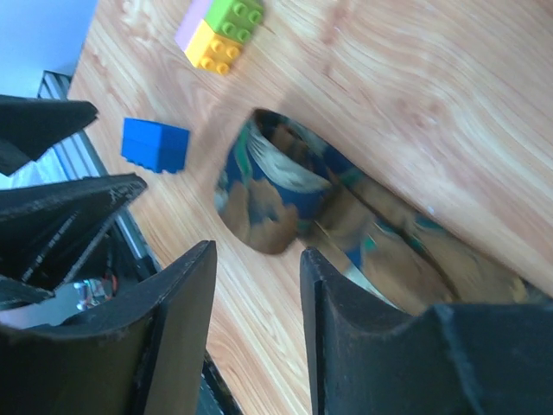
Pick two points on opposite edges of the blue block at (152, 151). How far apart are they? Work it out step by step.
Actual size ≈ 4.2 cm
Opposite edges: (149, 168), (158, 123)
Size in the image = √((158 − 149)² + (168 − 123)²) = 46 px
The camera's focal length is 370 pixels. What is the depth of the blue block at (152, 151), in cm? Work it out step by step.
Depth = focal length × actual size ÷ size in the image = 370 × 4.2 ÷ 46 = 33.8 cm
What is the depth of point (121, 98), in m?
0.425
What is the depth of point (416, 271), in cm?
20.4
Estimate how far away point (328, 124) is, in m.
0.254
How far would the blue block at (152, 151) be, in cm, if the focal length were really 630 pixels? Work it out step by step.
Depth = focal length × actual size ÷ size in the image = 630 × 4.2 ÷ 46 = 57.5 cm
